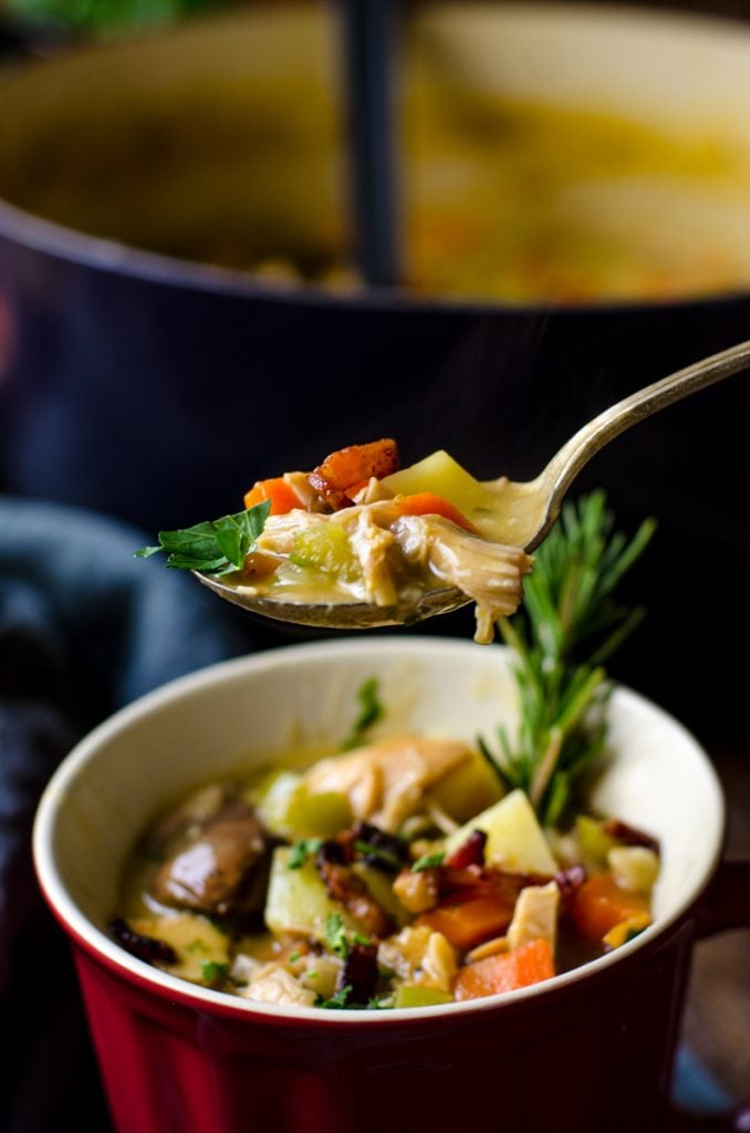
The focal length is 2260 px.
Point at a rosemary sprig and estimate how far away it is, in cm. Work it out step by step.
Position in the image: (565, 654)
Edge pixels: (541, 819), (600, 490)
Span in the image = √((600 − 541)² + (819 − 490)²) = 334 px
Physical span ≈ 6.2 cm
Depth = focal length × physical span / span in the image = 2260 × 6.2 / 334 = 42.0 cm
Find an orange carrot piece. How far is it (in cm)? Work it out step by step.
Position in the image: (506, 972)
Edge pixels: (454, 988), (551, 956)
Span in the image = √((551 − 454)² + (988 − 956)²) = 102 px
Physical span ≈ 1.7 cm
Depth = focal length × physical span / span in the image = 2260 × 1.7 / 102 = 37.7 cm
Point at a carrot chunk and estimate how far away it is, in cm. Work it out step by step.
Position in the image: (469, 921)
Edge pixels: (417, 924), (512, 914)
Span in the image = √((512 − 417)² + (924 − 914)²) = 96 px
Physical span ≈ 1.6 cm
Depth = focal length × physical span / span in the image = 2260 × 1.6 / 96 = 37.7 cm
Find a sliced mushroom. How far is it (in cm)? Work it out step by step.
Position in the image: (216, 864)
Edge pixels: (176, 905), (259, 821)
Span in the image = √((259 − 176)² + (905 − 821)²) = 118 px
Physical span ≈ 2.1 cm
Depth = focal length × physical span / span in the image = 2260 × 2.1 / 118 = 40.2 cm
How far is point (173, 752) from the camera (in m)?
0.419
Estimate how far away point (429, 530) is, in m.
0.352
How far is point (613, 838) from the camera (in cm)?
39.8
